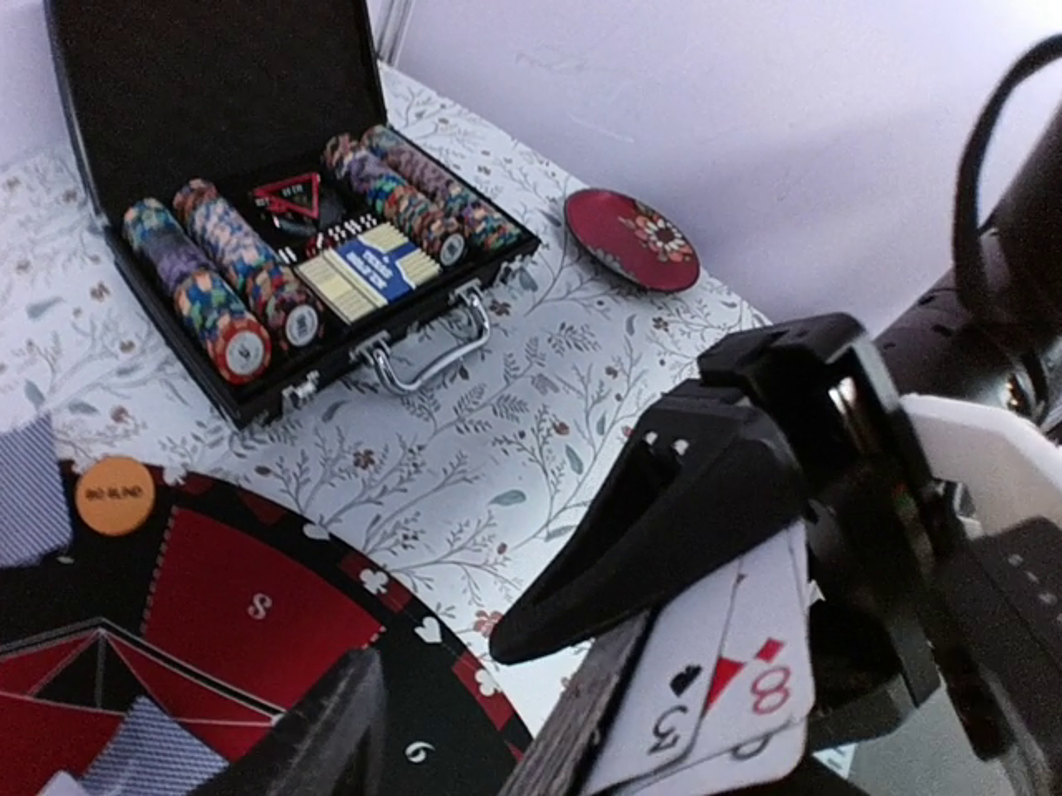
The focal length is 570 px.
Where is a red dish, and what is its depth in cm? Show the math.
Pixel: (624, 232)
Edge pixels: (566, 204), (698, 275)
Apparent size = √((698 - 566)² + (275 - 204)²) = 150 px
Physical size ≈ 15.7 cm
Distance from the camera = focal length · physical size / apparent size = 570 · 15.7 / 150 = 59.7 cm
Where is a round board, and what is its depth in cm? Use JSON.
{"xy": [211, 612], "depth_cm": 24.5}
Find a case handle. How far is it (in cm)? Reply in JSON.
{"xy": [377, 352], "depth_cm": 35.6}
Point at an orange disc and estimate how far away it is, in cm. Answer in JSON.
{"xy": [116, 490], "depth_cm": 25.6}
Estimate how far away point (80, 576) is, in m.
0.223
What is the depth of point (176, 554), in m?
0.254
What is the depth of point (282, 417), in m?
0.327
